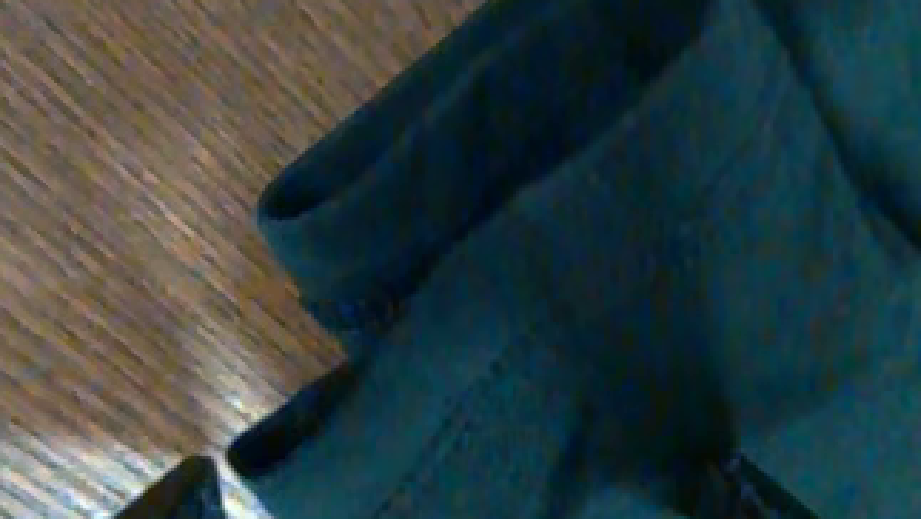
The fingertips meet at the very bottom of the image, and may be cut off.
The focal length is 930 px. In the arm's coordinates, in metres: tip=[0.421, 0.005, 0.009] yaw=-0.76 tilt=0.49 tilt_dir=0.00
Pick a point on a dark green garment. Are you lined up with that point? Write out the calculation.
Dark green garment: at (882, 303)
Going straight down, the gripper lands at: (444, 482)
Offset right in the picture: about 0.050 m
Offset up in the picture: about 0.017 m
Picture right, in the arm's axes = (cos(yaw), sin(yaw)) = (cos(-0.76), sin(-0.76)) = (0.725, -0.689)
Picture up, in the arm's axes = (-sin(yaw), cos(yaw)) = (0.689, 0.725)
Move = offset right * picture right + offset up * picture up = 0.050 * (0.725, -0.689) + 0.017 * (0.689, 0.725) = (0.048, -0.022) m
Goal = tip + move = (0.421, 0.005) + (0.048, -0.022) = (0.469, -0.017) m
Distance to move = sqrt(0.048^2 + (-0.022)^2) = 0.053 m
Lined up (within 0.02 m)? 0.053 >= 0.02, so no
